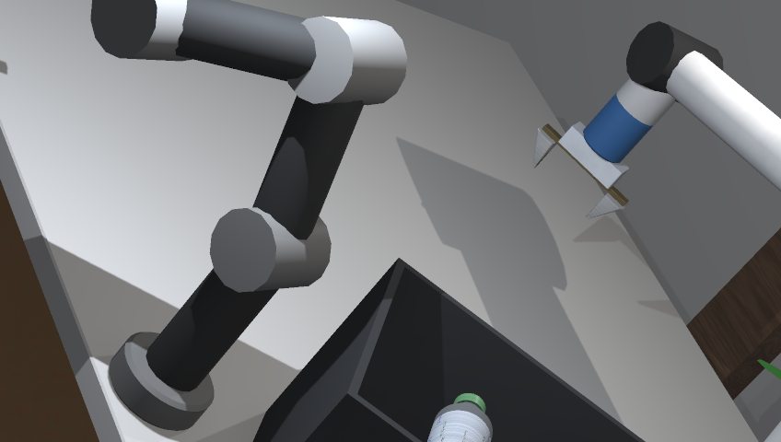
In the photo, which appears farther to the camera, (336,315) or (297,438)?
(336,315)

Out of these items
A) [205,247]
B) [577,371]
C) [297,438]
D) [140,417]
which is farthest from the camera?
[577,371]

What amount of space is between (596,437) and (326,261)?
0.323 metres

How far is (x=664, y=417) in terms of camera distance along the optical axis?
8.649ft

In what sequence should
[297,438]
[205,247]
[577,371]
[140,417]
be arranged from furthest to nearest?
[577,371], [205,247], [140,417], [297,438]

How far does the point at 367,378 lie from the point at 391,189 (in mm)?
604

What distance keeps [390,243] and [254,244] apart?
653 mm

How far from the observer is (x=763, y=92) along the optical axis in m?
4.285

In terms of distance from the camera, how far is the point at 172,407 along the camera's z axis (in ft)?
6.408

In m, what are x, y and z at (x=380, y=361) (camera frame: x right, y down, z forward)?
(-0.009, 0.133, 2.046)

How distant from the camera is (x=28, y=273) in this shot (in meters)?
3.344

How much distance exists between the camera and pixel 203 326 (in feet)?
6.341

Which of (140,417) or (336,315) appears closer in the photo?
(140,417)

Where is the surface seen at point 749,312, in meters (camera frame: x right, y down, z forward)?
(0.542, 0.139, 3.266)

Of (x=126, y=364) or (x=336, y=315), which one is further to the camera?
(x=336, y=315)

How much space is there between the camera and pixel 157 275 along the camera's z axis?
215.7cm

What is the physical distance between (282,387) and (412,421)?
0.155 meters

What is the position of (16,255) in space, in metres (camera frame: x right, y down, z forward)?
(-0.582, 0.054, 3.358)

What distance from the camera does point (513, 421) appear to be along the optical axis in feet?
6.723

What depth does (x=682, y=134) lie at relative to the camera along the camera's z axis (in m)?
4.382

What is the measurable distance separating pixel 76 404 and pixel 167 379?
1247 mm

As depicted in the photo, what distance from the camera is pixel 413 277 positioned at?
2.003 metres

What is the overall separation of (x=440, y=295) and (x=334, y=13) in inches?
38.55
